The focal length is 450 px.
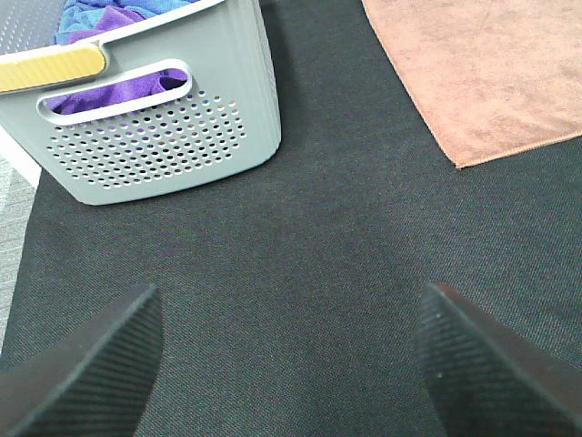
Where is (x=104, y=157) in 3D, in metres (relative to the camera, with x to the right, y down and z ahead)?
(-0.166, -0.037, 0.404)

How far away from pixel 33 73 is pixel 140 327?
0.286 m

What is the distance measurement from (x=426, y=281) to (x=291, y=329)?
0.116 metres

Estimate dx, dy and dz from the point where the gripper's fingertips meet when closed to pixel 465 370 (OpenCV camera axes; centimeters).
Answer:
(3.7, 0.4, -2.6)

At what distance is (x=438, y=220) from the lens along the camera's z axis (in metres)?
0.398

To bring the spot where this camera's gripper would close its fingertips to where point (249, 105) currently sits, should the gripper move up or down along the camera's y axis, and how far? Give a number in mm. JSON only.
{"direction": "up", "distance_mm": 114}

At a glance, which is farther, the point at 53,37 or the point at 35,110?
the point at 53,37

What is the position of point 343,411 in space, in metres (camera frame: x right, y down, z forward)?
(0.038, 0.151, 0.321)

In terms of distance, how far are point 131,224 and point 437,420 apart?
1.057 feet

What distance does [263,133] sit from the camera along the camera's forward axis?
0.432 metres

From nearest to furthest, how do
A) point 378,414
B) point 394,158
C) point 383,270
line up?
point 378,414 → point 383,270 → point 394,158

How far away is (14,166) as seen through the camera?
0.575 meters

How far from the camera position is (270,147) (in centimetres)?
45.5

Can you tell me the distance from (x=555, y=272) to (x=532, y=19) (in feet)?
1.100

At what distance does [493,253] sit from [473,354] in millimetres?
311

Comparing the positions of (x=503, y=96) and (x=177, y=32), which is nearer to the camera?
(x=177, y=32)

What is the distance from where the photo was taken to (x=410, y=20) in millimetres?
575

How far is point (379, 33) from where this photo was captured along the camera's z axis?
570mm

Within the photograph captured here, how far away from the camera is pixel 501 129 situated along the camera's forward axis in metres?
0.448

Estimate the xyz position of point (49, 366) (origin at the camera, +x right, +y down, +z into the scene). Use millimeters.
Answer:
(-41, 29, 78)

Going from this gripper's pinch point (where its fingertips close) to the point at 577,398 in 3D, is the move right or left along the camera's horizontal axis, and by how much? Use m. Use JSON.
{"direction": "right", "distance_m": 0.044}

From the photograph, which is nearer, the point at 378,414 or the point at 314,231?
the point at 378,414

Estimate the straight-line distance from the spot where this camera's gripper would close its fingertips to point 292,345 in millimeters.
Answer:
248

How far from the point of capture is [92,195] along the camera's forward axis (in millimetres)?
443

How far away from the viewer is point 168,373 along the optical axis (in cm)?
35.7

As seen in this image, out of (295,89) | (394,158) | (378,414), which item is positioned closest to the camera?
(378,414)

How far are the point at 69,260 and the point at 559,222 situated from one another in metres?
0.444
